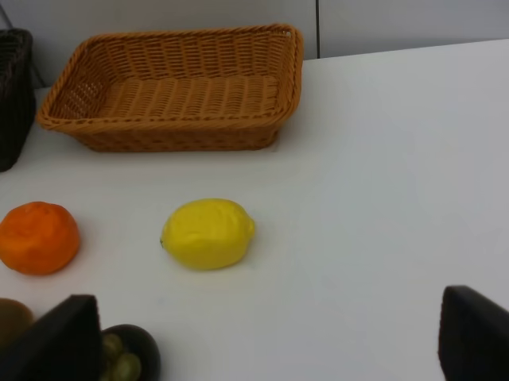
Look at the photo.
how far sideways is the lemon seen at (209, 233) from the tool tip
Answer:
It comes to 4.2 centimeters to the left.
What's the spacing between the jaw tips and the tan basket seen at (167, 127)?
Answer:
Looks like 40.3 centimeters.
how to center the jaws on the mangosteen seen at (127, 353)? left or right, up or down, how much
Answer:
9.5 centimeters to the left and 16.9 centimeters down, roughly.
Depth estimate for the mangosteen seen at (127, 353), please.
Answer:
The camera is 35.2 centimeters from the mangosteen seen at (127, 353).
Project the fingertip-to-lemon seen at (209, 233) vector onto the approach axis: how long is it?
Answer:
Estimated 27.7 centimeters.
